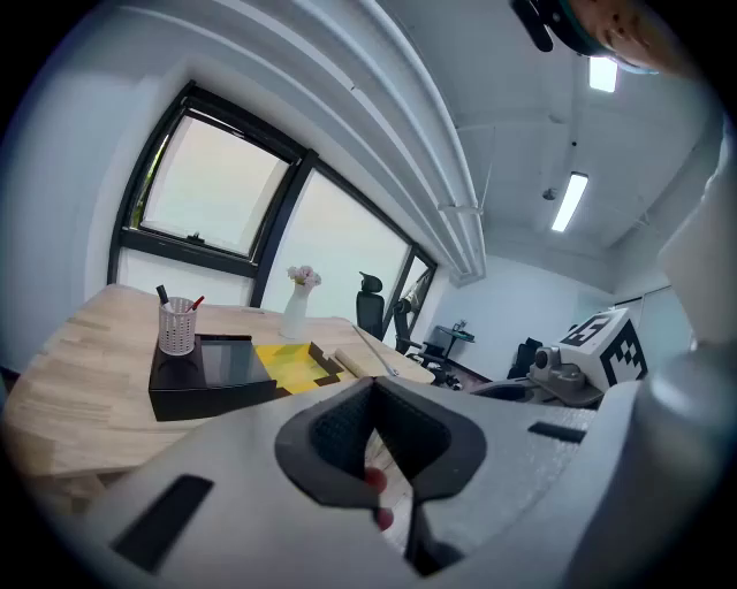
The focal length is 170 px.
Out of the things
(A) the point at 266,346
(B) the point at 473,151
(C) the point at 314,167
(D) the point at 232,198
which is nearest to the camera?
(A) the point at 266,346

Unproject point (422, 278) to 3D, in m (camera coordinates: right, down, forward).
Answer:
(0.918, -0.263, 3.036)

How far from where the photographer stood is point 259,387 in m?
0.307

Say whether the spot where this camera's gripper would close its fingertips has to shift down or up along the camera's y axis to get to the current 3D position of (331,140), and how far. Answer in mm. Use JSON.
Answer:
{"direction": "up", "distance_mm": 974}

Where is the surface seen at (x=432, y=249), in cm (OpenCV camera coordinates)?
(85.7, -62.2, 230.5)

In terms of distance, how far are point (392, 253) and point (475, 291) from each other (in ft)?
7.933

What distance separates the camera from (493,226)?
10.403ft

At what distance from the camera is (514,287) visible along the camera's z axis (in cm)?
302.0

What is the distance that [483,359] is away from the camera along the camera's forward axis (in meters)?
3.074

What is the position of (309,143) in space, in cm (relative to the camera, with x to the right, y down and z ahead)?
(-40.6, -99.5, 90.0)

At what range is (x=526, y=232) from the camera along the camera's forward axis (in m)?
2.803

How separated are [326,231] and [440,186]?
1033 millimetres

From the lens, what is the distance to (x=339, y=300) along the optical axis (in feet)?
5.639

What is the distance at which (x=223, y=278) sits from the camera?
921mm

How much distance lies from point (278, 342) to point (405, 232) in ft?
6.284

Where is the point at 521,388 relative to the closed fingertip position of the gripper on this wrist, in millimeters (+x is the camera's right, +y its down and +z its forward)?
(142, 41, 18)

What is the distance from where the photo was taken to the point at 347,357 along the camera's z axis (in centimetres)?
65.9

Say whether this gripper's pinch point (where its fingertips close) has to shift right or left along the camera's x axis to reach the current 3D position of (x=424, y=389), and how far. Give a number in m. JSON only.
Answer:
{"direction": "right", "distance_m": 0.021}

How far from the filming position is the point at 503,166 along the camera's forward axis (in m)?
1.572

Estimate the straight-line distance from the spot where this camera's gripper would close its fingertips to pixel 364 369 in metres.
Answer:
0.559

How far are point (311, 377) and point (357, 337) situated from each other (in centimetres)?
53.5

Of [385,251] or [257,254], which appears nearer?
[257,254]

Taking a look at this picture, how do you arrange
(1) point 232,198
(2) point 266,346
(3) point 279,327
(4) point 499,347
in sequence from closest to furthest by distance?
(2) point 266,346 < (3) point 279,327 < (1) point 232,198 < (4) point 499,347

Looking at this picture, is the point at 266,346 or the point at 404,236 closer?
the point at 266,346

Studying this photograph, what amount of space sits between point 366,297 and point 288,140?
128.9 centimetres

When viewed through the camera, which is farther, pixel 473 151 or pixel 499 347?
pixel 499 347

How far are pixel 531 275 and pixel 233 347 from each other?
449.7 centimetres
